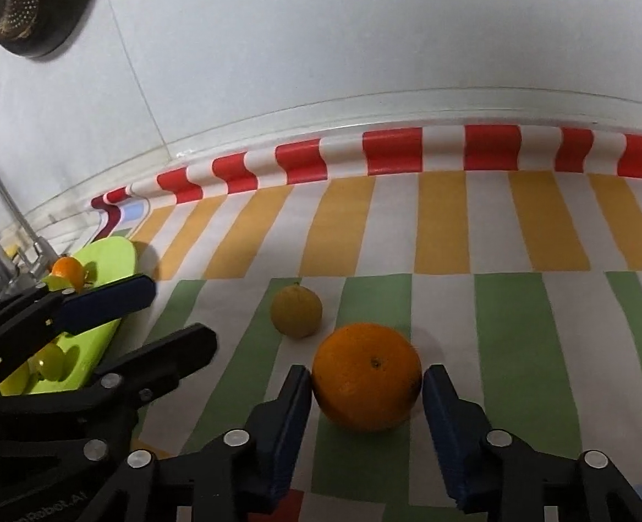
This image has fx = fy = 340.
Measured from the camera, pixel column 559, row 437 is 4 inches away.
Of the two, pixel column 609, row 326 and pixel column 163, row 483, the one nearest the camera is pixel column 163, row 483.
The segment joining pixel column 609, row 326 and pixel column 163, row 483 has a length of 7 inches.
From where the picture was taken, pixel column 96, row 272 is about 11 inches away.
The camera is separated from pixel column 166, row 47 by 9 inches.
